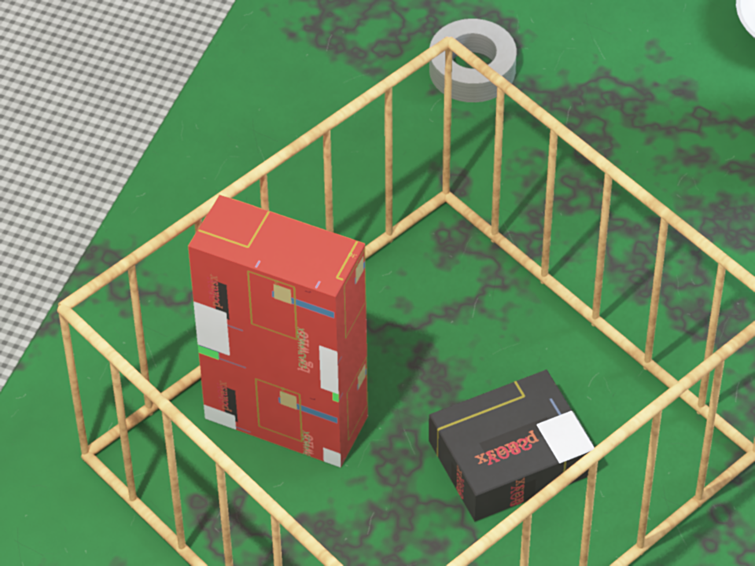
### Guess how far point (170, 114) is from the lens.
a. 92 cm
b. 184 cm
c. 65 cm
d. 130 cm
b

### What is the depth value of the box @ (281, 328)?
a. 342 cm
b. 158 cm
c. 740 cm
b

### In this image, is point (597, 347) over 70 cm away from the camera?
a. No
b. Yes
b

### How far is point (457, 461) from me, looking through this camera?
a. 164 cm
b. 313 cm
a

### Estimate how far from the lens point (594, 325) is.
a. 266 cm
b. 408 cm
c. 627 cm
d. 173 cm
d

### distance from camera to point (300, 343)?
a. 158 cm
b. 95 cm
a

